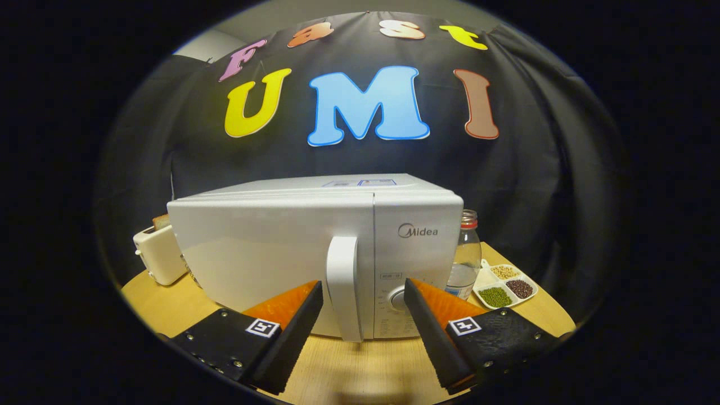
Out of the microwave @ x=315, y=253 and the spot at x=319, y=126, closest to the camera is the microwave @ x=315, y=253.
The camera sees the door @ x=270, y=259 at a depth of 15.4 centimeters.
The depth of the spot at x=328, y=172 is 51.7 centimeters.
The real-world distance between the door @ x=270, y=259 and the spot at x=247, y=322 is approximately 9.5 centimeters.
